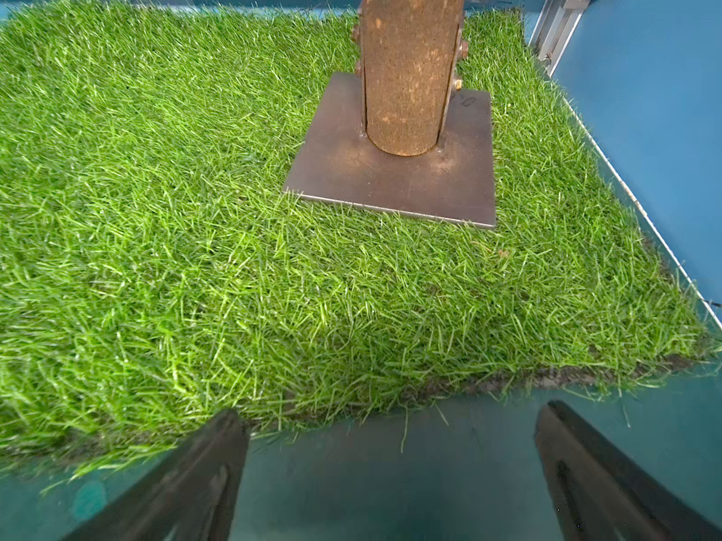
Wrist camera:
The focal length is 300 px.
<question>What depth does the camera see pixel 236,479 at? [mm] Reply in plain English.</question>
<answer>Seen from the camera, pixel 236,479 lies at a depth of 101 mm.</answer>
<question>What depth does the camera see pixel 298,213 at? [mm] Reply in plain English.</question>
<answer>Seen from the camera, pixel 298,213 lies at a depth of 201 mm.</answer>
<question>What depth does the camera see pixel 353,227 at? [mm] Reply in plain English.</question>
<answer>Seen from the camera, pixel 353,227 lies at a depth of 197 mm.</answer>
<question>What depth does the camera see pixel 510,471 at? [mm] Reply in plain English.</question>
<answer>Seen from the camera, pixel 510,471 lies at a depth of 140 mm.</answer>
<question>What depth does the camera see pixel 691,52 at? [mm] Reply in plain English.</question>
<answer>Seen from the camera, pixel 691,52 lies at a depth of 190 mm.</answer>
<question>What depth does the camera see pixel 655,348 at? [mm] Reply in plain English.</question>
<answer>Seen from the camera, pixel 655,348 lies at a depth of 161 mm.</answer>
